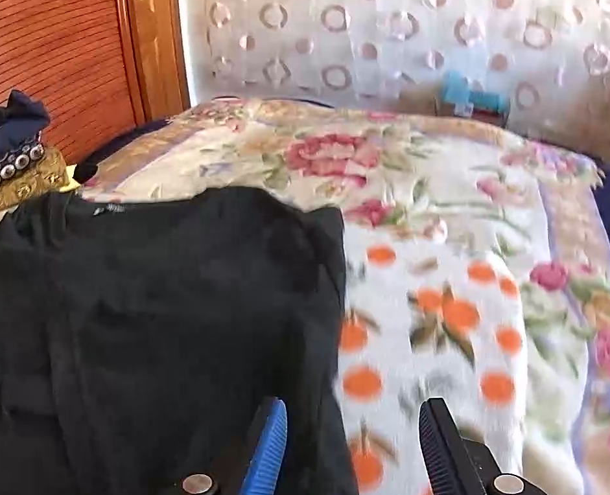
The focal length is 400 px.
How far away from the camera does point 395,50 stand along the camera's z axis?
5.612 ft

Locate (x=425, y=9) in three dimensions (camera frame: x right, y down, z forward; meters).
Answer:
(0.500, -1.106, 1.536)

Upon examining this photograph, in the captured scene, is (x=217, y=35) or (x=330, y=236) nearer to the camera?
(x=330, y=236)

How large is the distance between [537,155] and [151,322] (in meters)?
1.156

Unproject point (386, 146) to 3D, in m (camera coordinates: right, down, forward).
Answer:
(0.213, -0.277, 1.046)

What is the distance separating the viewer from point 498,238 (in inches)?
28.06

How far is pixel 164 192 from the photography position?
2.920ft

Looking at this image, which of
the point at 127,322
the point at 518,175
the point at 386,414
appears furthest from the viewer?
the point at 518,175

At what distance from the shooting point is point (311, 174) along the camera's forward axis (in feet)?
3.071

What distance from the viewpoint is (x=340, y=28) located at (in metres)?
1.727

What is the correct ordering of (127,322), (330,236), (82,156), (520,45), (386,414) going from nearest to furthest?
(386,414) → (127,322) → (330,236) → (82,156) → (520,45)

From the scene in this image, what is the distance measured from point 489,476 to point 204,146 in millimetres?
1126

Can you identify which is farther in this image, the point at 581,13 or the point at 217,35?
the point at 217,35

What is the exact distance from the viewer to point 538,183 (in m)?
0.898

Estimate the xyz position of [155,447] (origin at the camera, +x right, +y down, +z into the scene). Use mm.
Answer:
(-76, 94, 168)

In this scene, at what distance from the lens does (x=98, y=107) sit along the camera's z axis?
3.607ft

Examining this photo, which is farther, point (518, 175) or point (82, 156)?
point (82, 156)

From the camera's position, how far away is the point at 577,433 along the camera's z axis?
38.7 cm

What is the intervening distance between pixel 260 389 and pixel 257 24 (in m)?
2.086

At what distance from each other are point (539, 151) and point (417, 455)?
1172mm

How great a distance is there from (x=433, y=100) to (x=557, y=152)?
33.28 inches

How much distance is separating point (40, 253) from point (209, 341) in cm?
20.8

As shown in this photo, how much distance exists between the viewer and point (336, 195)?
33.70 inches
